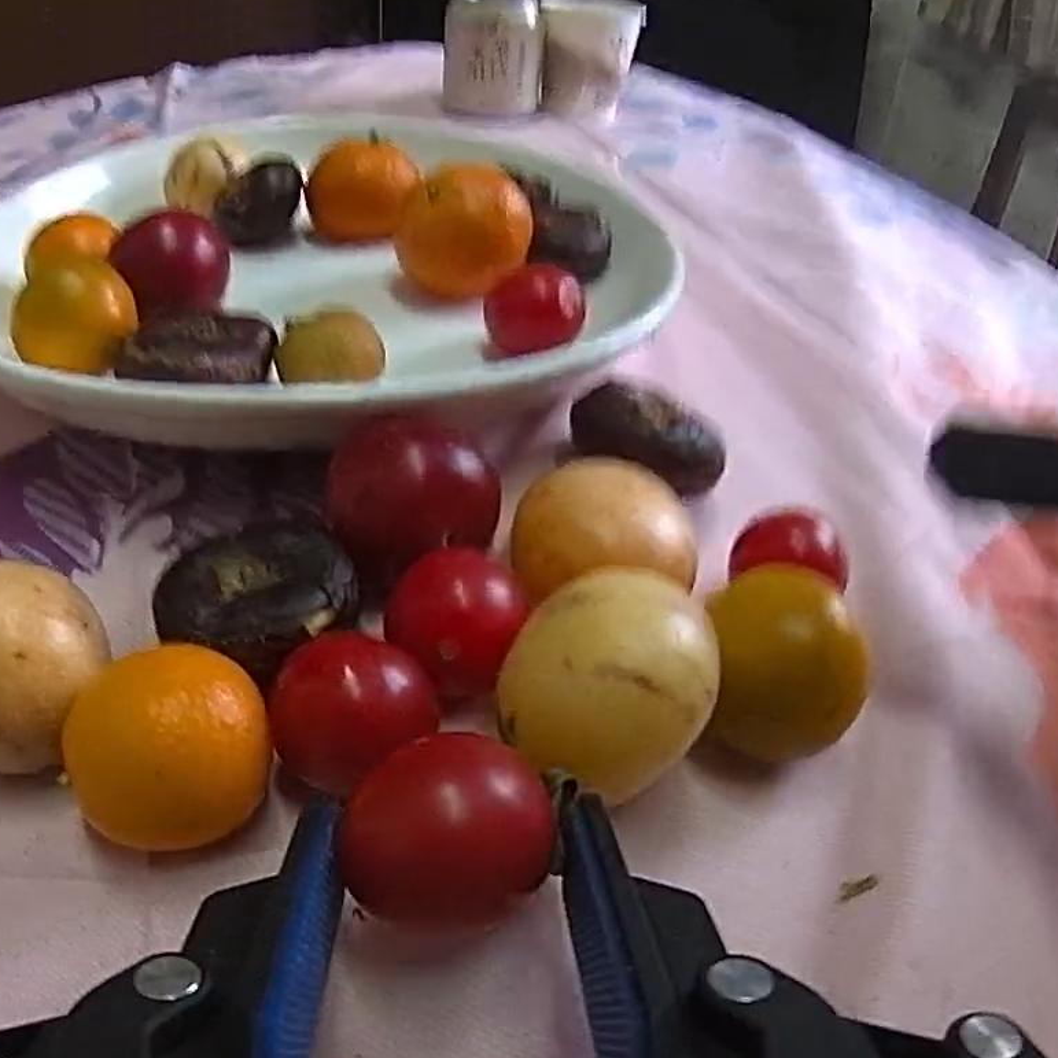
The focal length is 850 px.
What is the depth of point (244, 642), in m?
0.154
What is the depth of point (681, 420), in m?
0.201
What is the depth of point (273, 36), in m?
1.012
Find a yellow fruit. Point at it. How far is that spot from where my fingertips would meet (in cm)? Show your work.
Where the fingertips would meet: pixel (449, 833), depth: about 13.1 cm
Yellow fruit: pixel (607, 682), depth: about 13.1 cm
Forward = object depth - fingertip depth = 13.1 - 13.1 = 0.0 cm
Right of the fingertips: about 2.5 cm
Down from the fingertips: about -2.4 cm
Straight-line distance = sqrt(forward^2 + right^2 + down^2) = sqrt(0.0^2 + 2.5^2 + (-2.4)^2) = 3.5 cm
